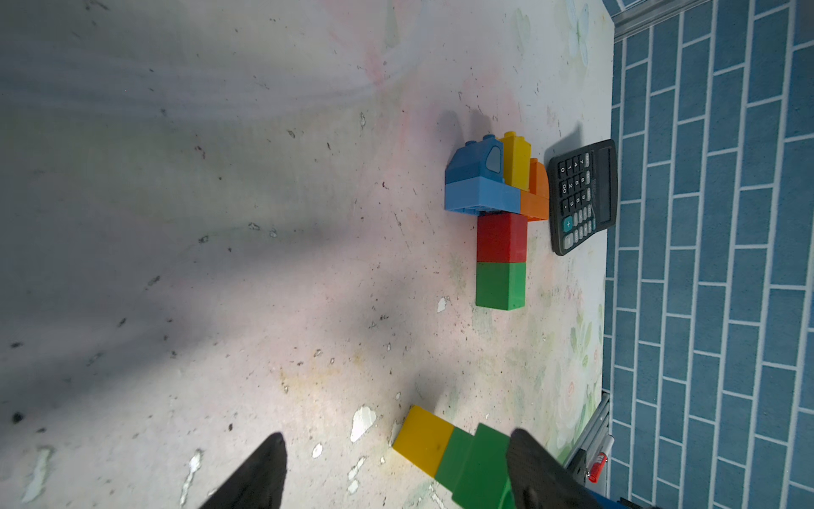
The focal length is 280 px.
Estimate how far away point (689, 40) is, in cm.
51.0
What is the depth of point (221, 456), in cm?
12.9
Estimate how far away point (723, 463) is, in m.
0.53
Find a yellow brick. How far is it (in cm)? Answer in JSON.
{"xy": [423, 440], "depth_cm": 19.1}
